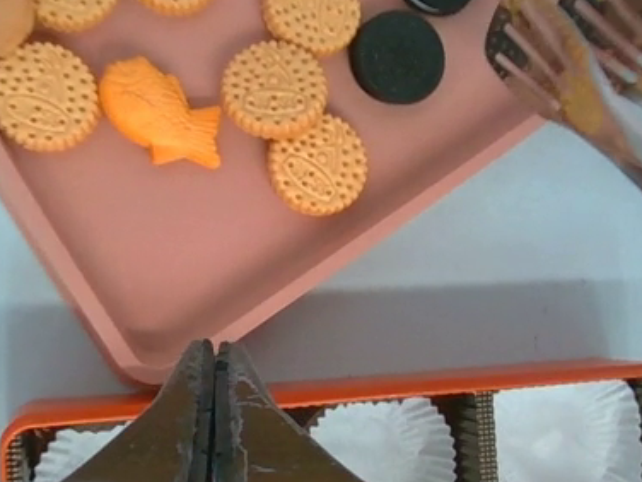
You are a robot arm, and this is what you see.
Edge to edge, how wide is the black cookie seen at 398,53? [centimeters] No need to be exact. 5
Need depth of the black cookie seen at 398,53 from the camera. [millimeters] 359
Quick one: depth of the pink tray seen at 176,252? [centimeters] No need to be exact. 34
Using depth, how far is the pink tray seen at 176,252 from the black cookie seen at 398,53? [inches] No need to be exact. 6
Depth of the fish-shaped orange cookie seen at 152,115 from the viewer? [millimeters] 329
